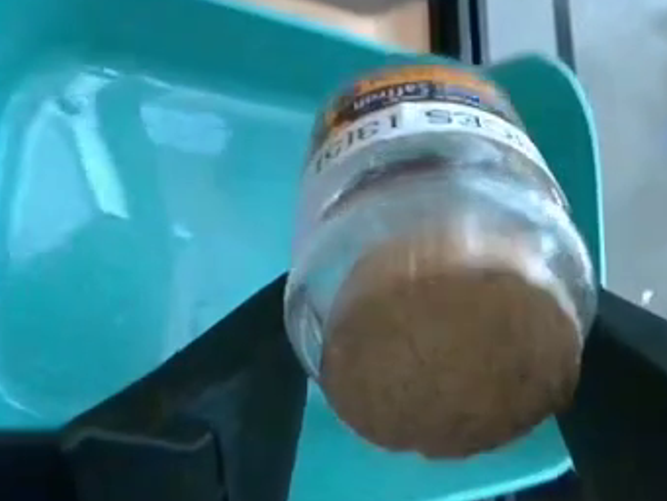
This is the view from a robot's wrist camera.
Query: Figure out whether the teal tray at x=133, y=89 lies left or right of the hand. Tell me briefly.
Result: My answer: left.
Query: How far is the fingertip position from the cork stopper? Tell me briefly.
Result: roughly 3.8 centimetres
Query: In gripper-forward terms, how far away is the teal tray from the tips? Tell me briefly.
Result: That'd be 13.0 centimetres.
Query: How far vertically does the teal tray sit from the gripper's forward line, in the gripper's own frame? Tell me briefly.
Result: Around 1.3 centimetres up, I think.
